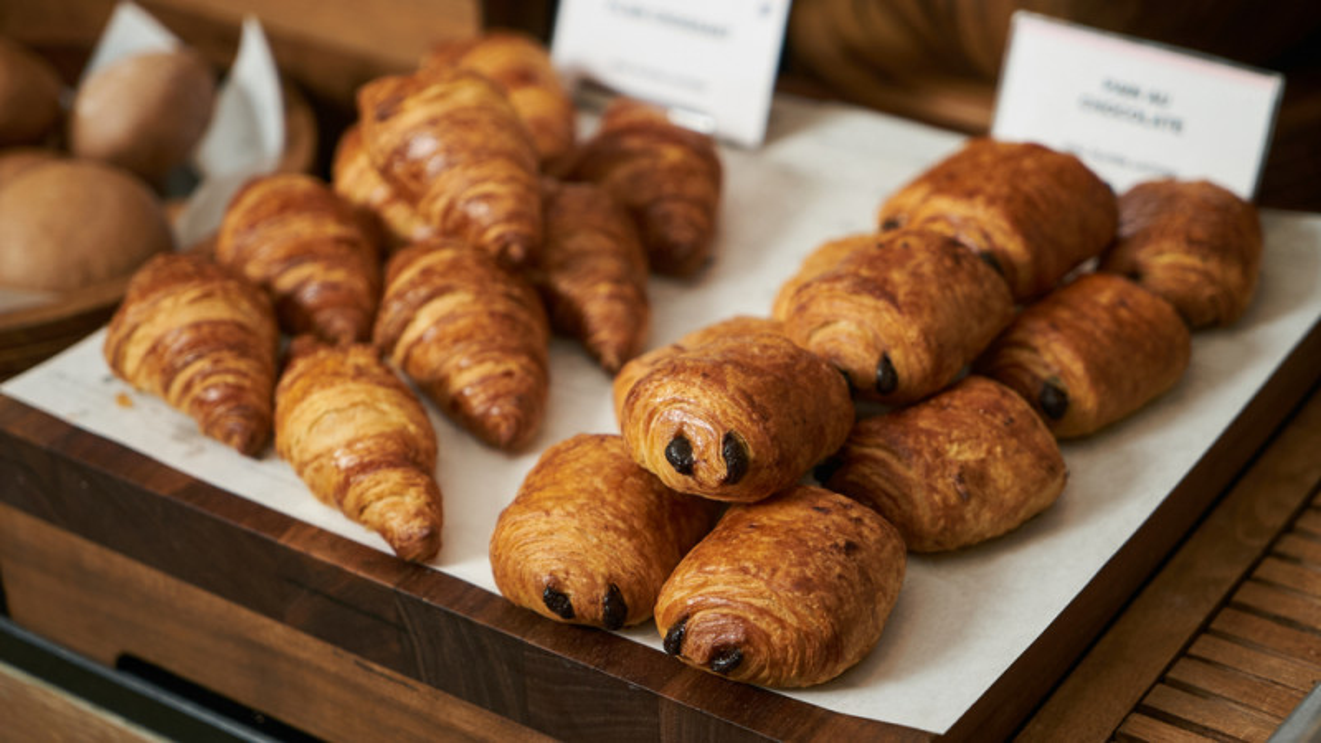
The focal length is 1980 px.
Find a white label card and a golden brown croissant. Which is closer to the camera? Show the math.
White label card: at (1136, 104), depth ≈ 90.5 cm
Golden brown croissant: at (785, 588), depth ≈ 63.4 cm
Comparison: 63.4 < 90.5
Answer: golden brown croissant
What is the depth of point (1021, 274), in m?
0.777
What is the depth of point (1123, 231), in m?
0.838
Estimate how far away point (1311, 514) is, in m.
0.774
